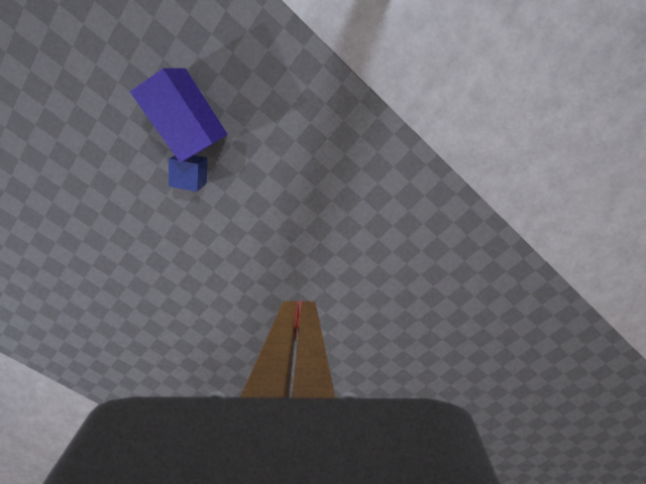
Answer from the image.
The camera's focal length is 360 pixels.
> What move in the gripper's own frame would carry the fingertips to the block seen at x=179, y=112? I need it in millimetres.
left: 141, up: 50, forward: 267
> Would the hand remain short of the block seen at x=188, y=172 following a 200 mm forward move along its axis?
Yes
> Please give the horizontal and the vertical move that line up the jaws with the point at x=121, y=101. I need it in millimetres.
left: 233, up: 55
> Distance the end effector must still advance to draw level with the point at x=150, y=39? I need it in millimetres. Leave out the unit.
331
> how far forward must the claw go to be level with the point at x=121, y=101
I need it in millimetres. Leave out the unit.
332
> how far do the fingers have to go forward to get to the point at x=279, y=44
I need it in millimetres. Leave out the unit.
326
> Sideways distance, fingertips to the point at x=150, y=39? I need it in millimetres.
left: 183
